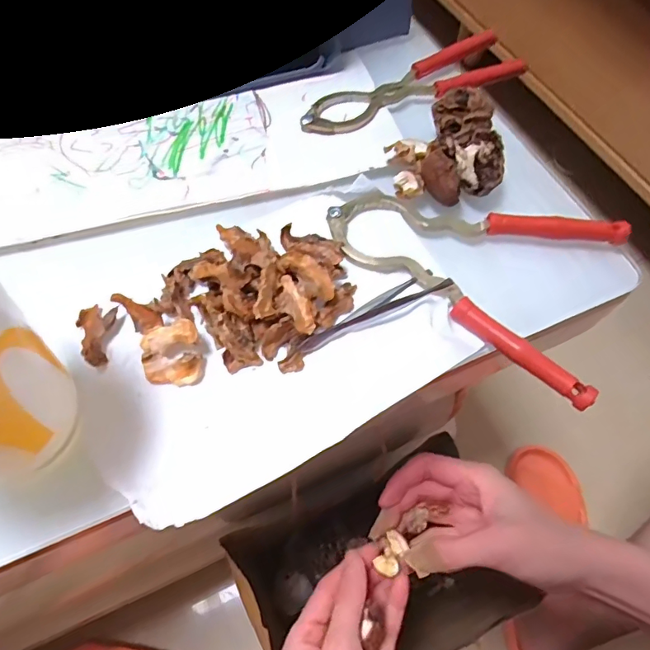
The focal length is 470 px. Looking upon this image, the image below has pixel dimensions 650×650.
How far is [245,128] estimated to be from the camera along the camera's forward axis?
29.9cm

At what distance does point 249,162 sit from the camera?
285 mm

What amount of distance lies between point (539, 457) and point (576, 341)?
275 mm

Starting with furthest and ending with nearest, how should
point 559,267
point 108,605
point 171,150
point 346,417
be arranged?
point 108,605 → point 171,150 → point 559,267 → point 346,417

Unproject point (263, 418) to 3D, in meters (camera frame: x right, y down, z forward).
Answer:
(-0.028, 0.043, 0.214)

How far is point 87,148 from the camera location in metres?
0.288

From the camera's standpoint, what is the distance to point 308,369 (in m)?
0.225

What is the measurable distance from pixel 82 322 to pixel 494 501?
10.18 inches

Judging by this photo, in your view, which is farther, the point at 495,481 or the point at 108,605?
the point at 108,605

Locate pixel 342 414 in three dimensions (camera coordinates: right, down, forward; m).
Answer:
(0.008, 0.041, 0.213)

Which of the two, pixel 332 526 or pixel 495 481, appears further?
pixel 332 526

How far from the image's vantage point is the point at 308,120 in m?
0.296

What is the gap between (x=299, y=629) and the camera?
29.3cm

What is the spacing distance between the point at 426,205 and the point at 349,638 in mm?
249

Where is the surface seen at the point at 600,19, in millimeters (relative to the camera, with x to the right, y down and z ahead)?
(454, -502, 775)

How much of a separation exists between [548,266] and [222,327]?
0.587 ft

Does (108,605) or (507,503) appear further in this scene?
(108,605)

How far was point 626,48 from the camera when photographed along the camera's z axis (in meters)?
0.737

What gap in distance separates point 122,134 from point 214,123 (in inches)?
2.25

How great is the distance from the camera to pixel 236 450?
20.7 centimetres

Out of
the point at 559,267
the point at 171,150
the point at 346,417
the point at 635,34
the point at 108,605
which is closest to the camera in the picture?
the point at 346,417

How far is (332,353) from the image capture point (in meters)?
0.228

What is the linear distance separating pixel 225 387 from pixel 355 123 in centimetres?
18.8
